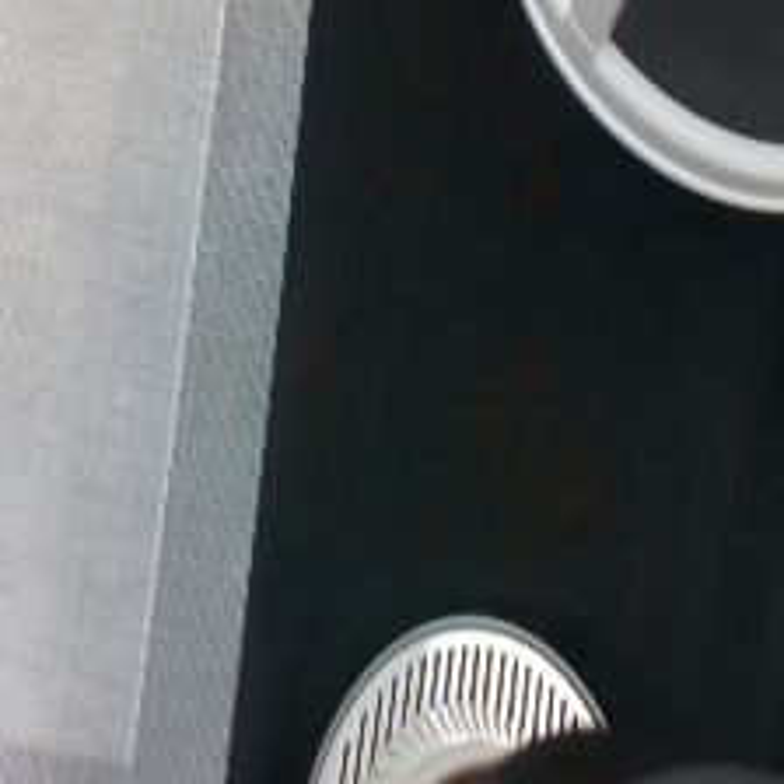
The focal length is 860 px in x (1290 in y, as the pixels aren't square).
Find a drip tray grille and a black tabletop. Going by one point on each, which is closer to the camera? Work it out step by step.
Drip tray grille: at (467, 701), depth ≈ 37.3 cm
Black tabletop: at (439, 351), depth ≈ 41.6 cm
Depths: 37.3 < 41.6
Answer: drip tray grille
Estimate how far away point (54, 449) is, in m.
0.398
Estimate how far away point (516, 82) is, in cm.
43.5
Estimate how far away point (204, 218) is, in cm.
41.5
